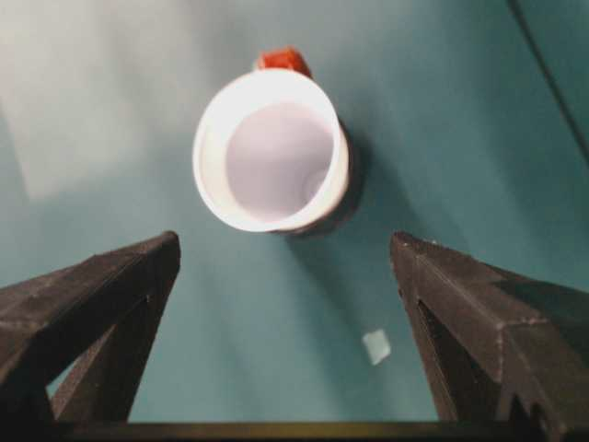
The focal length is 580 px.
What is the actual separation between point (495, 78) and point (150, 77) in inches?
8.95

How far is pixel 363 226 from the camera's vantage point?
0.357 m

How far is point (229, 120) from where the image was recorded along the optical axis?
0.306 meters

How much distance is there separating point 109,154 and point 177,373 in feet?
0.518

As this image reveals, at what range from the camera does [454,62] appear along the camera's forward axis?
35.2 centimetres

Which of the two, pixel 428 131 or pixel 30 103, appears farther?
pixel 30 103

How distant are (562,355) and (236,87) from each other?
25.7cm

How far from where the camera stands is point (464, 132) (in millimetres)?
348

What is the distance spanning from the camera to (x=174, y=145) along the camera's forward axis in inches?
15.26

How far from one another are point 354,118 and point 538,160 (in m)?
0.114

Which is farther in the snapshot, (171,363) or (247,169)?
(171,363)

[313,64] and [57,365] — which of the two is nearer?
[57,365]

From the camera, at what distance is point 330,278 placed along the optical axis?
0.359 m

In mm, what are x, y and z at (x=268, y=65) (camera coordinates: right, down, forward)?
(-20, -96, 304)

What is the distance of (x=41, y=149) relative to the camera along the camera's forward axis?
41.0 cm

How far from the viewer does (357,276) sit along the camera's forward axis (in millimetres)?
355

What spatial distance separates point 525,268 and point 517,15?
15.4 cm

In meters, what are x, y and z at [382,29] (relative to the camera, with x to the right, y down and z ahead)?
(0.048, -0.138, 0.362)

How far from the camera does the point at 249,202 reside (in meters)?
0.313

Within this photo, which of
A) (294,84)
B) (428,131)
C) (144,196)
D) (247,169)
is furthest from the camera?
(144,196)

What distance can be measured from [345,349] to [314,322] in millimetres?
25

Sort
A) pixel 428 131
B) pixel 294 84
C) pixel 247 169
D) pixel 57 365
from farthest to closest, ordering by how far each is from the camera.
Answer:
pixel 428 131 > pixel 247 169 > pixel 294 84 > pixel 57 365

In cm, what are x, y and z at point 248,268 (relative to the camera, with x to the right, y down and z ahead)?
(-3.7, 1.3, 37.0)
